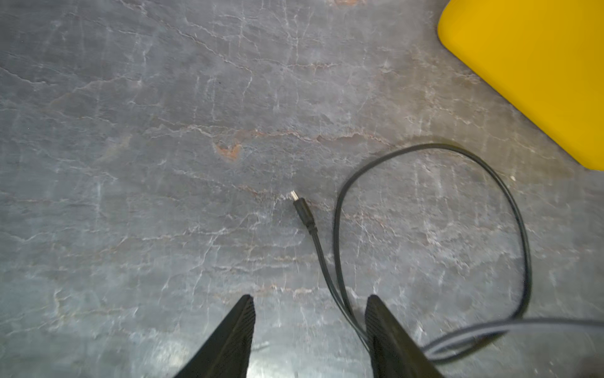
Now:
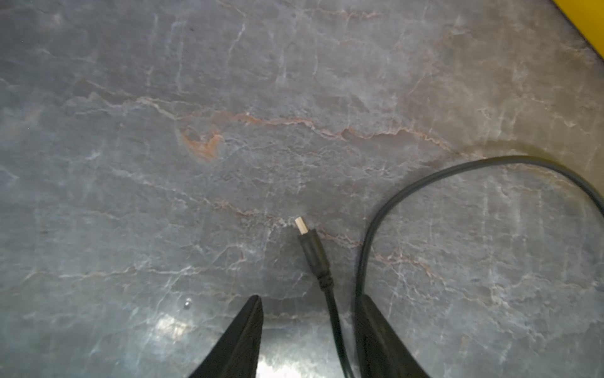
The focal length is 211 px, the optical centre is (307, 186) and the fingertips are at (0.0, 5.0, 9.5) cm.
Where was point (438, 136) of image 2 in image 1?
[380, 136]
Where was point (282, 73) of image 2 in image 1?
[276, 104]
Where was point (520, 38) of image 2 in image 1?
[428, 71]
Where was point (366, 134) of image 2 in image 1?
[332, 137]
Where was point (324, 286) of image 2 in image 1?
[312, 231]
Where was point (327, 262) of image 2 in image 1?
[312, 218]
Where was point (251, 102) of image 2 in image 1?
[258, 123]
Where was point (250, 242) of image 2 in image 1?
[262, 210]
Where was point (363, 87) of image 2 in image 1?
[328, 109]
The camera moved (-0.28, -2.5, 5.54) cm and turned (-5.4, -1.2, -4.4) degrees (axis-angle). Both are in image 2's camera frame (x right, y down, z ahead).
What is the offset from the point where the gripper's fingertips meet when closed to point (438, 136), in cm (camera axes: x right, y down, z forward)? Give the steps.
Same point in image 1: (380, 136)
Lens distortion: small
With the camera's turn undone = (380, 136) rotated by (5.4, 1.2, 4.4) degrees = (392, 120)
Disparity in x = 392 − 438 = -46 px
Pixels from centre = 392 − 307 = 85 px
Depth = (focal length × move right − pixels from centre × move ahead) ÷ disparity = (211 × (-0.28) − 85 × 5.54) ÷ (-46) = (-59.08 − 470.9) ÷ (-46) = -529.98 ÷ (-46) = 11.5 cm
Right of the camera = (x − centre x) × depth ÷ focal length = (438 − 307) × 11.5 ÷ 211 = 7.1 cm
Down from the camera = (y − centre y) × depth ÷ focal length = (136 − 186) × 11.5 ÷ 211 = -2.7 cm
Offset = (right, down, depth) − fingertips = (7.1, -2.7, 11.5) − (0.0, 5.0, 9.5) = (7.1, -7.7, 2.0) cm
Between the fingers? no
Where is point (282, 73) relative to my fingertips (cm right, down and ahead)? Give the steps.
Same point in image 1: (276, 104)
Lens distortion: small
With the camera's turn undone = (276, 104) rotated by (5.4, 1.2, 4.4) degrees = (287, 78)
Disparity in x = 287 − 282 = 5 px, too small to triangulate
Estimated depth ≈ 10.3 cm
Right of the camera ≈ -1.2 cm
Down from the camera ≈ -5.2 cm
Offset = (right, down, depth) − fingertips = (-1.2, -5.2, 10.3) − (0.0, 5.0, 9.5) = (-1.2, -10.2, 0.8) cm
Between the fingers? no
